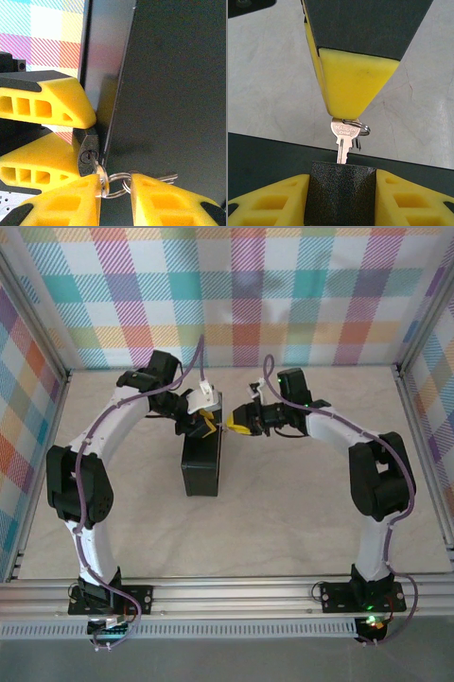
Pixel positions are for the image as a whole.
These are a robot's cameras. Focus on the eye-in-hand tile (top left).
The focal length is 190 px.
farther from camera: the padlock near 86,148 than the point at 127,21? yes
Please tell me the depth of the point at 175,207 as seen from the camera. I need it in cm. approximately 6.9 centimeters
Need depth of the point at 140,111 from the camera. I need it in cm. approximately 10.0 centimeters
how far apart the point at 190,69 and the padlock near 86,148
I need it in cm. approximately 7.4 centimeters
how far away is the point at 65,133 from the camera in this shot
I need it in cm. approximately 75.3 centimeters
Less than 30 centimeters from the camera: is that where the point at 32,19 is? no
